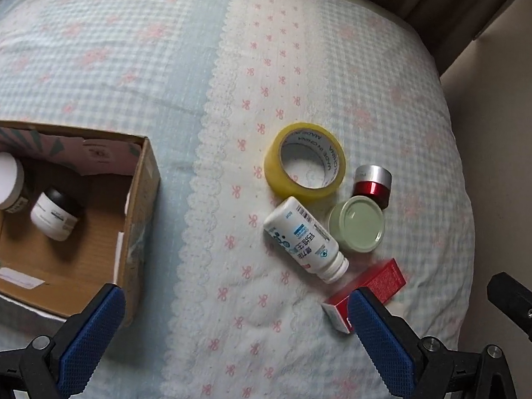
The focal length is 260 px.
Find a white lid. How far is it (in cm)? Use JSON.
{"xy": [336, 270], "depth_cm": 28.4}
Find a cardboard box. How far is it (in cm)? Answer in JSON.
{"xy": [57, 266], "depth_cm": 26.8}
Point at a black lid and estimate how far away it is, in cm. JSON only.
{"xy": [59, 198], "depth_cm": 24.3}
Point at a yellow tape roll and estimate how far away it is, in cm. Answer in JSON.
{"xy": [312, 136], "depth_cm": 32.2}
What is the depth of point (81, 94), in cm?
31.2
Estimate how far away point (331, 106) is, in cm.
36.4
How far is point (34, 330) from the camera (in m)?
0.242
